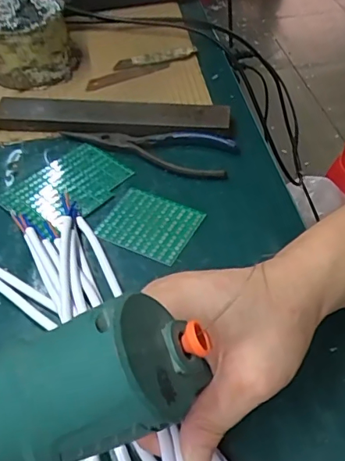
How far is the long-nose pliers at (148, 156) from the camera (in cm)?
41.3
